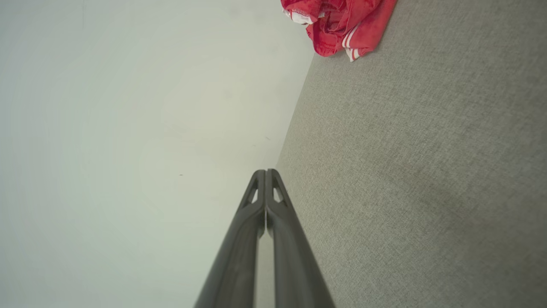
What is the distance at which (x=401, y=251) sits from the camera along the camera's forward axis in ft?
0.508

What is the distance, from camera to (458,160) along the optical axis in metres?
0.128

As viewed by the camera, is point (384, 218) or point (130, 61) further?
point (130, 61)

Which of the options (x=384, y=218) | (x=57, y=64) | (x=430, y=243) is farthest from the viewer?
(x=57, y=64)

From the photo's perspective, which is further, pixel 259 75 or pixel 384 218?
pixel 259 75

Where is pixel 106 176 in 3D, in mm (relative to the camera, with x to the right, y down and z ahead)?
(-530, 20, 652)

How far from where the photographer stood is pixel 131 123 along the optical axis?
1.942ft

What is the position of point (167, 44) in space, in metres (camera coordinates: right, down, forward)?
(-0.265, -0.318, 0.517)

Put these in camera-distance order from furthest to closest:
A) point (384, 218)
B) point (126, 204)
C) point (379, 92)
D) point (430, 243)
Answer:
point (126, 204)
point (379, 92)
point (384, 218)
point (430, 243)

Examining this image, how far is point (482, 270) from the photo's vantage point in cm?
10.8

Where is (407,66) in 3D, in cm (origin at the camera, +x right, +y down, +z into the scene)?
(11.7, -8.9, 17.6)

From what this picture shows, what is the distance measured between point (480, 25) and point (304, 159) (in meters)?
0.251

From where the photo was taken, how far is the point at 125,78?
53.7 centimetres

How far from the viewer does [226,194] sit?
73.2 cm

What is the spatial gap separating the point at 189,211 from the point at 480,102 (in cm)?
78.1

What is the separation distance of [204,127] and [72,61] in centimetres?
35.1

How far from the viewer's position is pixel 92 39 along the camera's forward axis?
0.483 meters

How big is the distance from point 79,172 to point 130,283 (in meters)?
0.532

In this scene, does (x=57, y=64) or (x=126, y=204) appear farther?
(x=126, y=204)

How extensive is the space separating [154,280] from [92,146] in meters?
0.619

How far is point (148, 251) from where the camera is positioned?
0.811 meters

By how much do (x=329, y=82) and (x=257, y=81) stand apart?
312 millimetres

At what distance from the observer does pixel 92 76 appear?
520 mm
